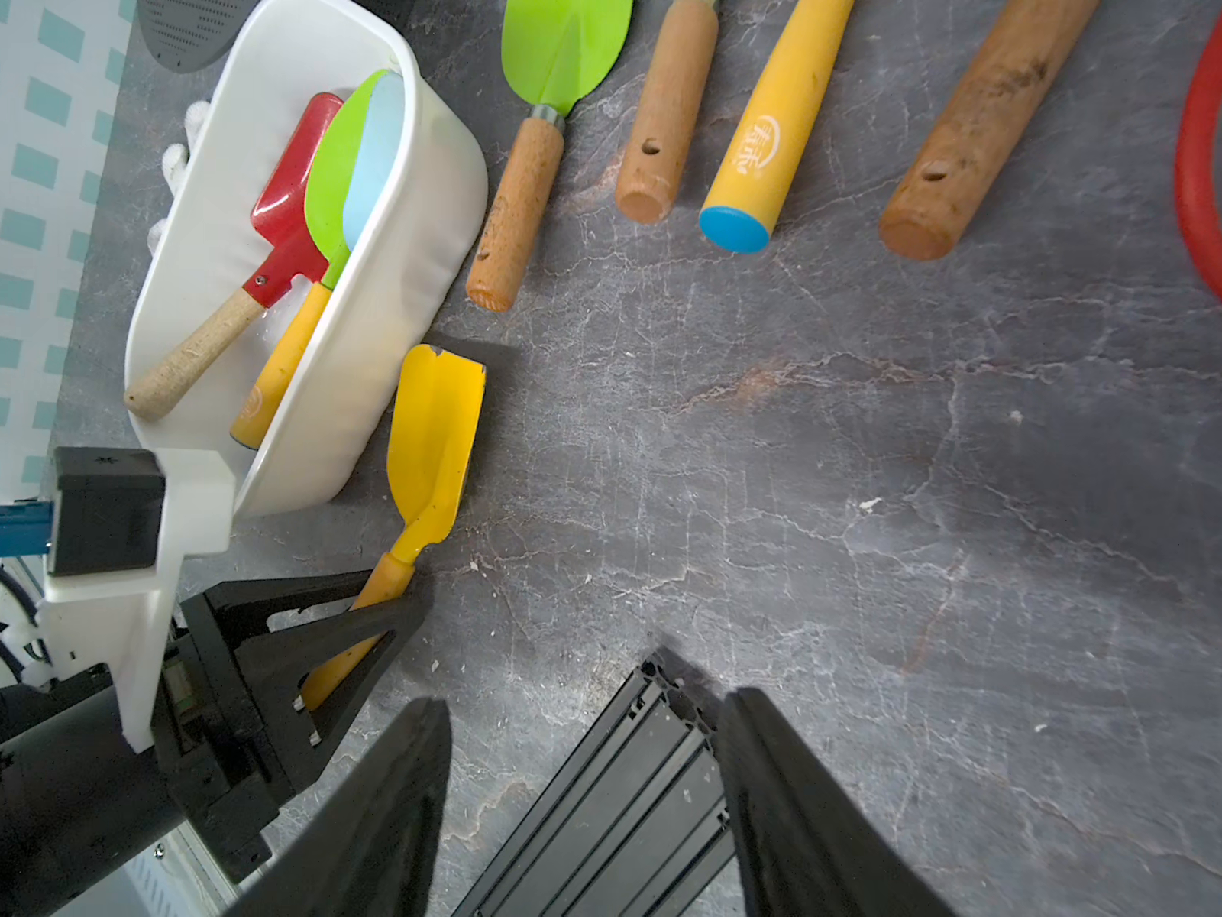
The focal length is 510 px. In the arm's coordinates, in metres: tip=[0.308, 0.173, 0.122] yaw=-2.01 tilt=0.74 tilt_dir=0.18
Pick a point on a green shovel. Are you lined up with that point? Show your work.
Green shovel: pixel (339, 184)
Where the gripper would land if it went straight down: (728, 620)
Error right in the picture ≈ -0.204 m
Error up in the picture ≈ 0.207 m
Picture right, in the arm's axes = (cos(yaw), sin(yaw)) = (cos(-2.01), sin(-2.01)) = (-0.425, -0.905)
Picture up, in the arm's axes = (-sin(yaw), cos(yaw)) = (0.905, -0.425)
Move = error right × picture right + error up × picture up = -0.204 × (-0.425, -0.905) + 0.207 × (0.905, -0.425) = (0.274, 0.097) m
Goal = tip + move = (0.308, 0.173) + (0.274, 0.097) = (0.582, 0.270) m
Length of the move = √(0.274² + 0.097²) = 0.291 m
Lined up (within 0.02 m)? 0.291 ≥ 0.02, so no
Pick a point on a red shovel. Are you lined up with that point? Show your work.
Red shovel: pixel (293, 197)
Where the gripper would land if it went straight down: (728, 620)
Error right in the picture ≈ -0.244 m
Error up in the picture ≈ 0.209 m
Picture right, in the arm's axes = (cos(yaw), sin(yaw)) = (cos(-2.01), sin(-2.01)) = (-0.425, -0.905)
Picture up, in the arm's axes = (-sin(yaw), cos(yaw)) = (0.905, -0.425)
Move = error right × picture right + error up × picture up = -0.244 × (-0.425, -0.905) + 0.209 × (0.905, -0.425) = (0.293, 0.132) m
Goal = tip + move = (0.308, 0.173) + (0.293, 0.132) = (0.601, 0.305) m
Length of the move = √(0.293² + 0.132²) = 0.321 m
Lined up (within 0.02 m)? 0.321 ≥ 0.02, so no
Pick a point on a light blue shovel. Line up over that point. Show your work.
Light blue shovel: pixel (378, 151)
Where the gripper would land if it went straight down: (728, 620)
Error right in the picture ≈ -0.168 m
Error up in the picture ≈ 0.211 m
Picture right, in the arm's axes = (cos(yaw), sin(yaw)) = (cos(-2.01), sin(-2.01)) = (-0.425, -0.905)
Picture up, in the arm's axes = (-sin(yaw), cos(yaw)) = (0.905, -0.425)
Move = error right × picture right + error up × picture up = -0.168 × (-0.425, -0.905) + 0.211 × (0.905, -0.425) = (0.262, 0.062) m
Goal = tip + move = (0.308, 0.173) + (0.262, 0.062) = (0.570, 0.235) m
Length of the move = √(0.262² + 0.062²) = 0.269 m
Already lined up (within 0.02 m)? 0.269 ≥ 0.02, so no
